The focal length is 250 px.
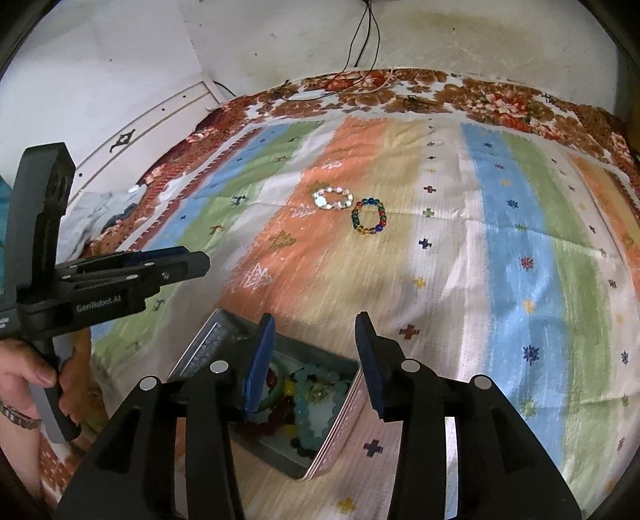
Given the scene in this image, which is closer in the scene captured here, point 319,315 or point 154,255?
point 154,255

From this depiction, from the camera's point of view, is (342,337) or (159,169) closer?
(342,337)

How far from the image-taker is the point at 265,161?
0.53 metres

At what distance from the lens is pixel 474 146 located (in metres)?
0.41

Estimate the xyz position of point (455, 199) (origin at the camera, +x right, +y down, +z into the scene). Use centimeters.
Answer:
(19.8, -9.1, 31.2)

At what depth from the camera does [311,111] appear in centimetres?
72.2

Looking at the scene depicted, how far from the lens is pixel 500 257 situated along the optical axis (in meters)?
0.24

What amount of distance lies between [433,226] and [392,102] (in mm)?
576

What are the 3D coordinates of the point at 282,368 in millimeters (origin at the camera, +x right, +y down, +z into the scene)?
(-36, 103, 220)

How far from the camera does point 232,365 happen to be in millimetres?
79

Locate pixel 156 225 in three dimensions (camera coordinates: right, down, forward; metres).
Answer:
(-0.385, -0.087, 0.485)

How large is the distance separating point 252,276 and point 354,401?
21.1cm

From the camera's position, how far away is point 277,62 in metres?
0.84

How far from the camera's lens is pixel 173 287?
32.1cm

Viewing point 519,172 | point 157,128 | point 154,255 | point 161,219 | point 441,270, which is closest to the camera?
point 154,255

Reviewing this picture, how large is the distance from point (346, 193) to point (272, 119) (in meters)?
0.58

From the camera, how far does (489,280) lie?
22.7 centimetres

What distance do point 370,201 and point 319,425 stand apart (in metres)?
0.30

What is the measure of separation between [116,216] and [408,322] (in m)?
0.79

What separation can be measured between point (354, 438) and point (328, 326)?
0.12 metres

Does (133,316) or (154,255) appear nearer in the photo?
(154,255)

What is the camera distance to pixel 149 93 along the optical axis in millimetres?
714

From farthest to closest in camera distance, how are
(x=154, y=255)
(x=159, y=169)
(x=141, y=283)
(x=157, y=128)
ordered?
(x=157, y=128) → (x=159, y=169) → (x=154, y=255) → (x=141, y=283)
